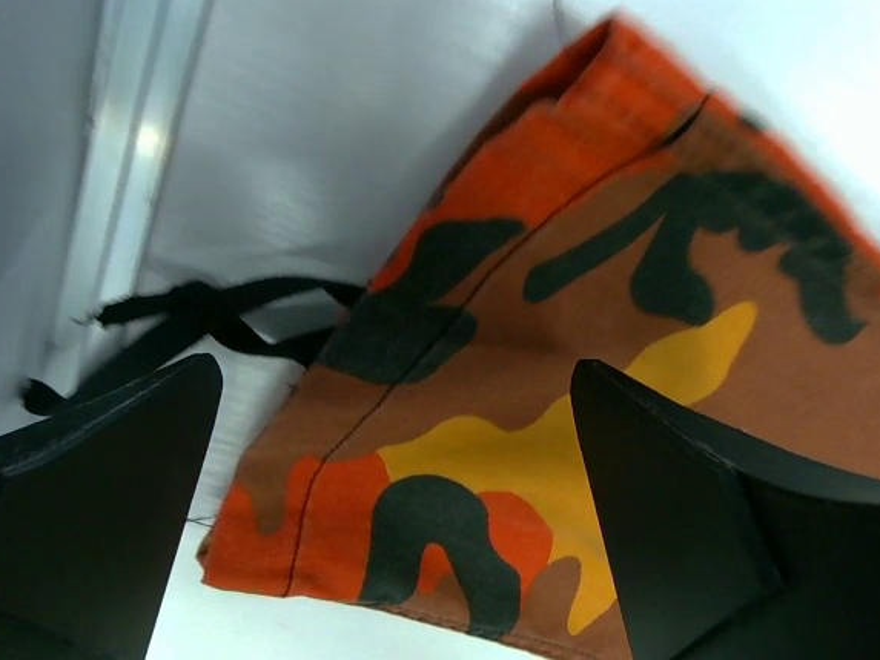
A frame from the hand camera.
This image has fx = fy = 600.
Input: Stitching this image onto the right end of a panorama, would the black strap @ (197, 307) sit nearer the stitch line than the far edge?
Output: yes
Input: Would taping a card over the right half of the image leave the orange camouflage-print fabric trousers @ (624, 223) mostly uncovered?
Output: no
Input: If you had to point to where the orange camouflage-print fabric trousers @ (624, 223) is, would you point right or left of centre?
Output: right
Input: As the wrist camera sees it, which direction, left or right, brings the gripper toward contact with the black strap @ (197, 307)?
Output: left
